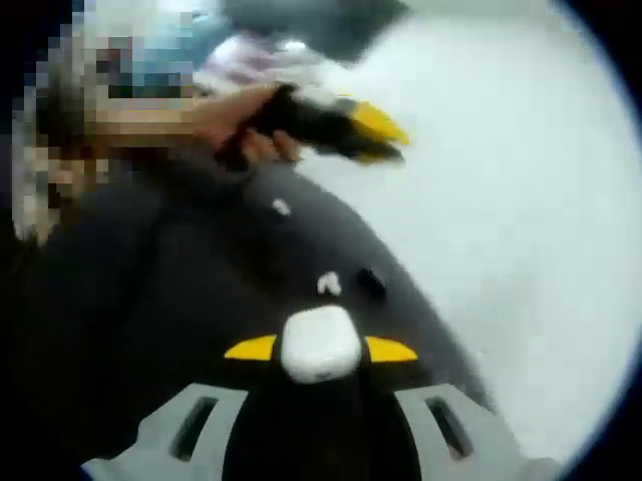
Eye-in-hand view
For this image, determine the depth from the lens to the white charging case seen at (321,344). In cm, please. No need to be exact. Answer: Its depth is about 9 cm.
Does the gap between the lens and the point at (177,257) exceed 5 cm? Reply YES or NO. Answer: YES
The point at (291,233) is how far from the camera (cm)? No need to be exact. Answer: It's roughly 27 cm from the lens.
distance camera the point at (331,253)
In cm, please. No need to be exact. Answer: The camera is 32 cm from the point at (331,253).
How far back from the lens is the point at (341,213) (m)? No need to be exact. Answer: It's about 0.62 m away.
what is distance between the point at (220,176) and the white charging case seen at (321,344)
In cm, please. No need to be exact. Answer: They're about 24 cm apart.
